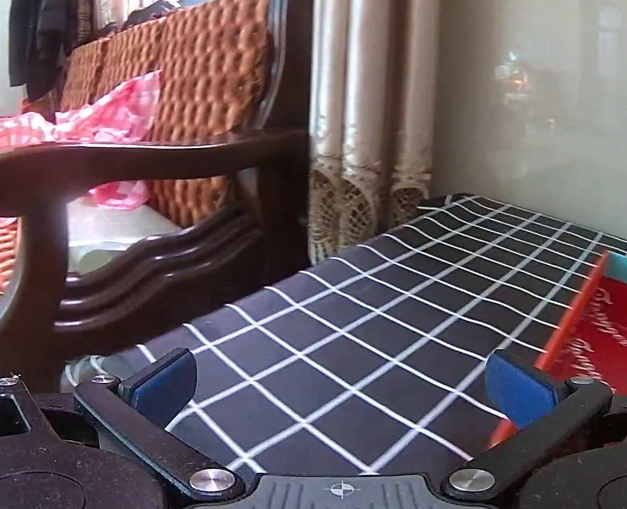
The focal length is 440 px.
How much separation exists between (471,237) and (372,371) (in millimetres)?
256

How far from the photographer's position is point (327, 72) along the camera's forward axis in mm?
579

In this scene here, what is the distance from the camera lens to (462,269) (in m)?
0.388

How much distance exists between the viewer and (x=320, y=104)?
0.605m

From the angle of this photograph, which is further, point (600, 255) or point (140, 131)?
point (140, 131)

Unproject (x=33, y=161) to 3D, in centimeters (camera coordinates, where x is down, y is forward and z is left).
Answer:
(-10.2, 41.6, 31.6)

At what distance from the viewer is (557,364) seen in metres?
0.247

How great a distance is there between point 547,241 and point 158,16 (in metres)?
1.109

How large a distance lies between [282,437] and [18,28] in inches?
87.54

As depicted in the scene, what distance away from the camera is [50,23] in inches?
57.31

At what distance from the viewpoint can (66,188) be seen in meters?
0.456

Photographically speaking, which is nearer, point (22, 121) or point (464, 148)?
point (464, 148)

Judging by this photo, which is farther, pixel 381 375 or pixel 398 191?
pixel 398 191

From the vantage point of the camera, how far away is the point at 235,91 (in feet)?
2.367

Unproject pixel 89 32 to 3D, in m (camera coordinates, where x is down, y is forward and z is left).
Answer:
(-0.940, 1.547, 0.976)

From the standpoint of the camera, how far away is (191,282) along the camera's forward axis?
25.47 inches

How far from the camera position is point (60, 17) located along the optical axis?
57.90 inches

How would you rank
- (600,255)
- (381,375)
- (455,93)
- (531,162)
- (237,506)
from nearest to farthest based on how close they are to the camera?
(237,506), (381,375), (600,255), (531,162), (455,93)

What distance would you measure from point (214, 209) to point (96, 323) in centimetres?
29.5

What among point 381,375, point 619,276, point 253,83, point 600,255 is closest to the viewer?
point 381,375

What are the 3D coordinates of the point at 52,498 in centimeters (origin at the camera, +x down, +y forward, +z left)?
(3.7, 5.1, 4.0)

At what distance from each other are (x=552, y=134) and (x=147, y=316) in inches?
24.52

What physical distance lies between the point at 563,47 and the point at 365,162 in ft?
1.065
